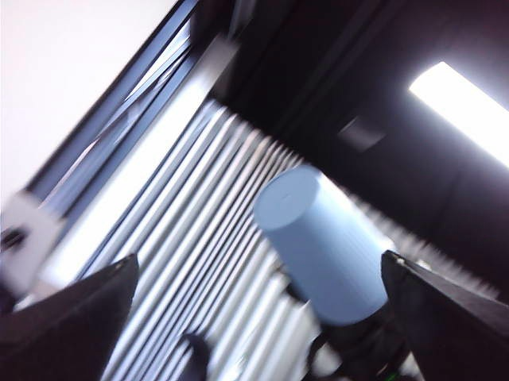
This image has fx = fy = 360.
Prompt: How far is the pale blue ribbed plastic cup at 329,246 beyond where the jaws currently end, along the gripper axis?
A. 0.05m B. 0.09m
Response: B

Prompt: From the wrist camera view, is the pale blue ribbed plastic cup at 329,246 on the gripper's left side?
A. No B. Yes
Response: A

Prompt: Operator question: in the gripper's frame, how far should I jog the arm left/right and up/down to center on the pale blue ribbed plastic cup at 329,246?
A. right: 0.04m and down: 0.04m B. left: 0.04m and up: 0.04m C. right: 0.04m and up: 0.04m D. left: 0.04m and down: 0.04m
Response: A

